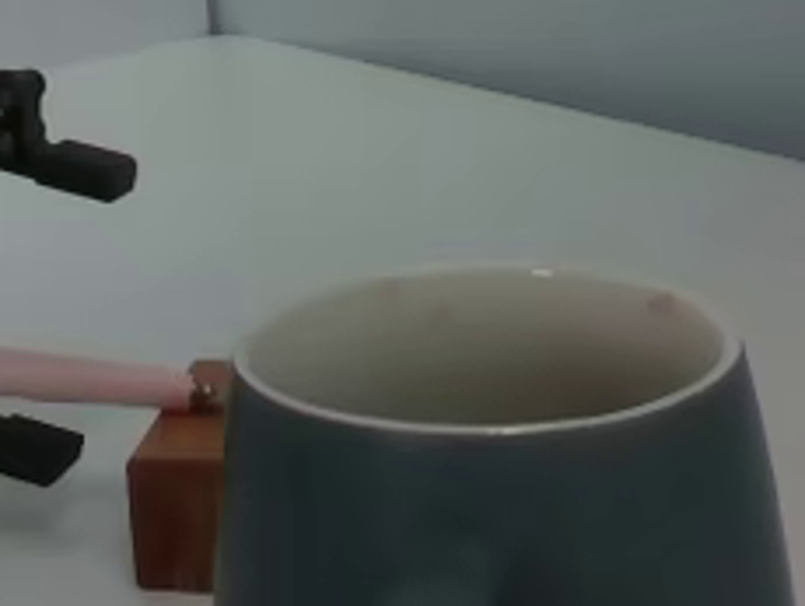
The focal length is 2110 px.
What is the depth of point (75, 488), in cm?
51.7
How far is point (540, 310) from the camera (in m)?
0.368
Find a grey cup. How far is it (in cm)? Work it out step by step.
Pixel: (509, 590)
Edges: (222, 551), (782, 551)
Span in pixels = 782 - 222 = 560 px
Physical span: about 8.4 cm
Distance from the camera = focal length * physical span / span in pixels = 2110 * 8.4 / 560 = 31.6 cm
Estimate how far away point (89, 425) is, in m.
0.556
